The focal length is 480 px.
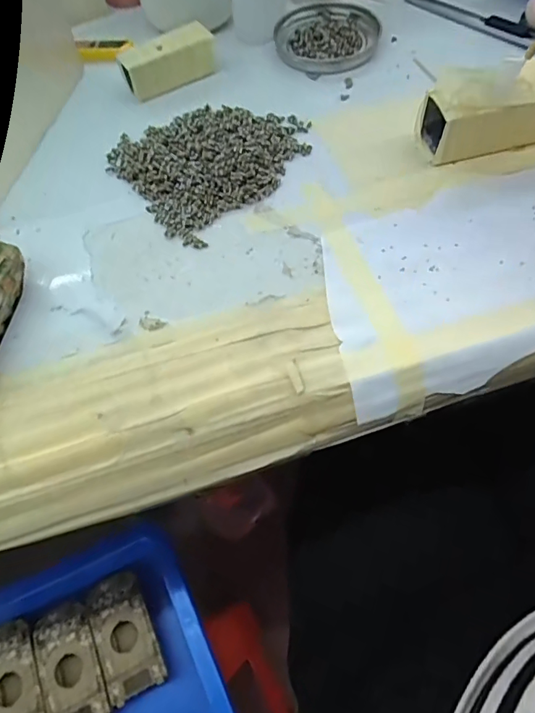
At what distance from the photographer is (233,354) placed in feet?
0.77

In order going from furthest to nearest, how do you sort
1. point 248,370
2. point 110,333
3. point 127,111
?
point 127,111
point 110,333
point 248,370

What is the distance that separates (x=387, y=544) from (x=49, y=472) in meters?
0.25

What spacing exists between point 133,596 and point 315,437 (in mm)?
312

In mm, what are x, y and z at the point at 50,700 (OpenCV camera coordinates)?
(-183, 291, 409)

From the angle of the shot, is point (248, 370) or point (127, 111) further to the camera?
point (127, 111)

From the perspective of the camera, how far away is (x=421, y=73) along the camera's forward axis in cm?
34.5

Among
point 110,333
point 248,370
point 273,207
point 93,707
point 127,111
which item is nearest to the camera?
point 248,370

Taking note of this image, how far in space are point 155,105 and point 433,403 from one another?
0.942 feet

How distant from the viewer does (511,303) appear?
249 millimetres

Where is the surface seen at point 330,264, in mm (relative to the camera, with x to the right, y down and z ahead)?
(35, -51, 267)

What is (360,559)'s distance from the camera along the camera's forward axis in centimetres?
35.9

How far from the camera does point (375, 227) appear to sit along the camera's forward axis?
280 mm

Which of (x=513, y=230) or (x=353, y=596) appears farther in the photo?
(x=353, y=596)

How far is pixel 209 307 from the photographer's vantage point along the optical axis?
0.846 feet

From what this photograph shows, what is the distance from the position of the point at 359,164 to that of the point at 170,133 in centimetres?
12.7

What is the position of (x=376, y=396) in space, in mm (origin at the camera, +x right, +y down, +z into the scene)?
(53, 20, 235)

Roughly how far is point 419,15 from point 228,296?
0.983 ft

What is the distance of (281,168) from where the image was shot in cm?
30.5

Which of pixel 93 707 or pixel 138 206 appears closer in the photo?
pixel 138 206

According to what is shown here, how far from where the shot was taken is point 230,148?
30.6cm

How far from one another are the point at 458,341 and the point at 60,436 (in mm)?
194

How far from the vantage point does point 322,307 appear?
252mm
